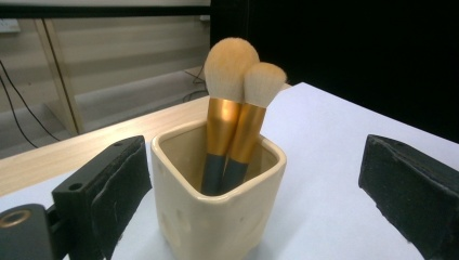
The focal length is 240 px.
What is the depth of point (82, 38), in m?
1.14
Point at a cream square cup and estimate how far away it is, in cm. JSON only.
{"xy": [211, 225], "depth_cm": 14.4}
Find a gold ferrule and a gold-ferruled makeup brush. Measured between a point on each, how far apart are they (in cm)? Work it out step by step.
Gold ferrule: at (250, 117), depth ≈ 17.8 cm
Gold-ferruled makeup brush: at (265, 78), depth ≈ 16.8 cm
Gap in the image plane ≈ 2.9 cm
Depth gap = 17.8 − 16.8 = 1.0 cm
Straight-line distance = √(gap in the image plane² + depth gap²) = √(2.9² + 1.0²) = 3.1 cm
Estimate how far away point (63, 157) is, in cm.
32.4
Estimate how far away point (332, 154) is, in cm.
36.7
